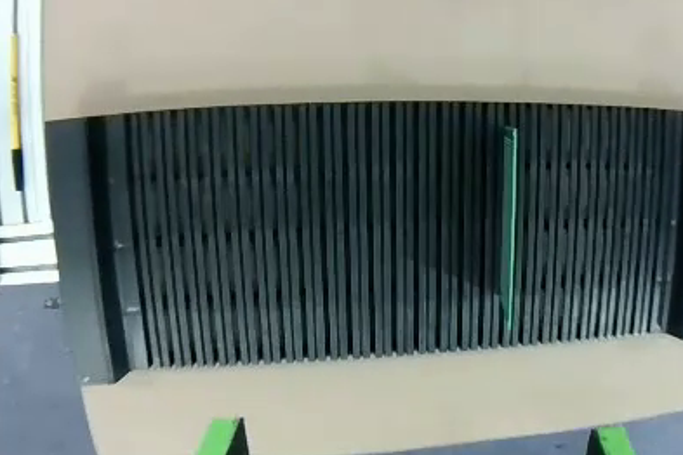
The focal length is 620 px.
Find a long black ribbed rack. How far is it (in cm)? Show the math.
Pixel: (287, 238)
Opposite edges: (406, 102), (424, 353)
Apparent size = √((424 - 406)² + (353 - 102)²) = 252 px
Physical size ≈ 17.7 cm
Distance = focal length · physical size / apparent size = 620 · 17.7 / 252 = 43.5 cm
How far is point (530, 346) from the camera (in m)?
0.482
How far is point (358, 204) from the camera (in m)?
0.412
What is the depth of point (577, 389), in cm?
50.1
